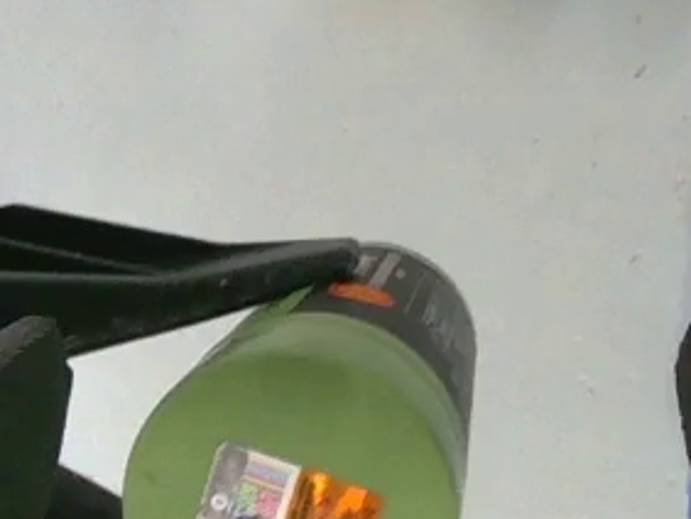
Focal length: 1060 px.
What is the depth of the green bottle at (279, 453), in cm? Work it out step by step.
Physical span ≈ 4.7 cm
Edges: (138, 438), (464, 474)
Apparent span = √((464 − 138)² + (474 − 438)²) = 328 px
Distance = focal length × physical span ÷ apparent span = 1060 × 4.7 ÷ 328 = 15.2 cm
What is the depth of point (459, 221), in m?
0.377
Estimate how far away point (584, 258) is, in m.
0.358
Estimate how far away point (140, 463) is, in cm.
15.2
